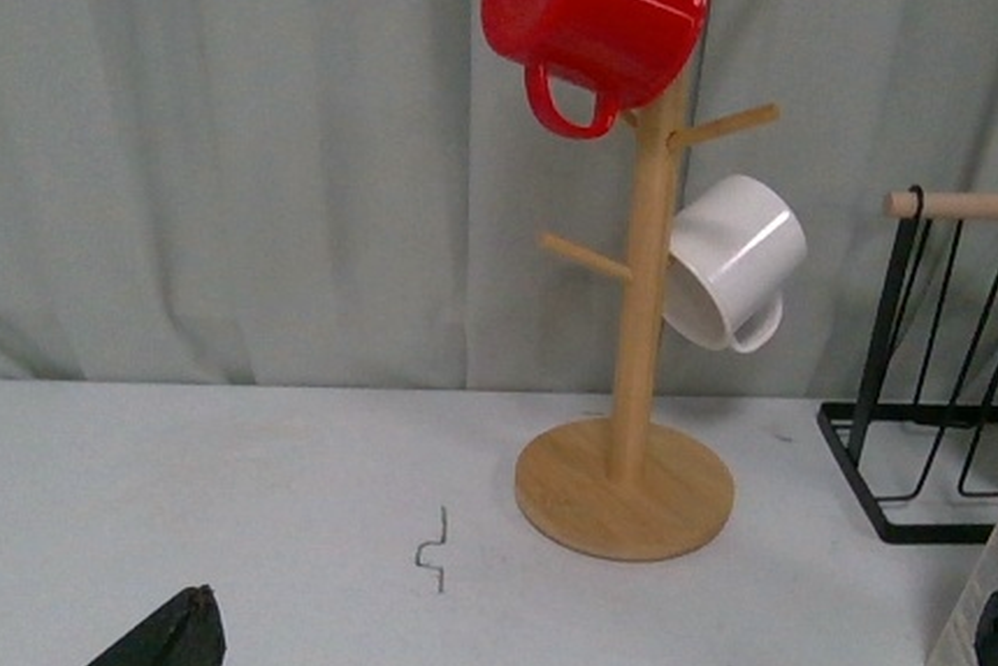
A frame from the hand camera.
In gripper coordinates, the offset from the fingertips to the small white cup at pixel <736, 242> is 113 mm right, 94 mm down and 366 mm forward.
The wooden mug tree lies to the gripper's right.
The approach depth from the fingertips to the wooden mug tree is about 351 mm.
